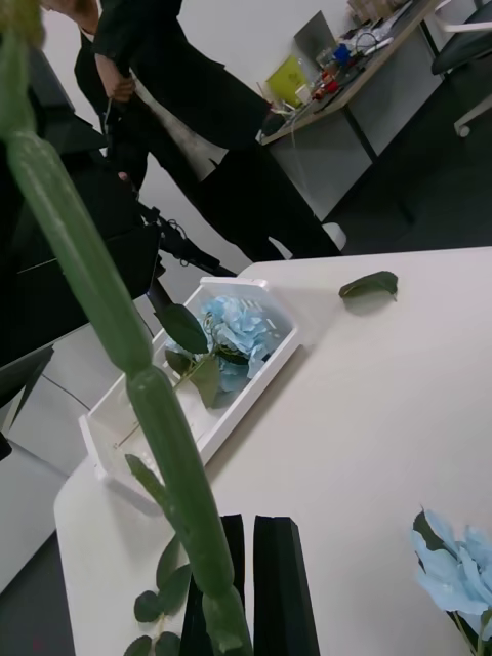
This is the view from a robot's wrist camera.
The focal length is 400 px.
> Measured from the camera, is pixel (x=158, y=290) farther than pixel (x=466, y=346)?
yes
> Is the distance from the camera to pixel (x=436, y=349) greater than the distance to pixel (x=475, y=82)?
no
> How much depth separates pixel (x=377, y=462) from pixel (x=110, y=632)? Use metres.
0.083
> Looking at this photo, what's the depth of pixel (x=243, y=9)? Use metres.
2.130
> Pixel (x=377, y=462) and pixel (x=158, y=290): distance? Use metres.
0.906
> Between pixel (x=475, y=82) and pixel (x=466, y=346), what's the distance? Use metres.
3.013
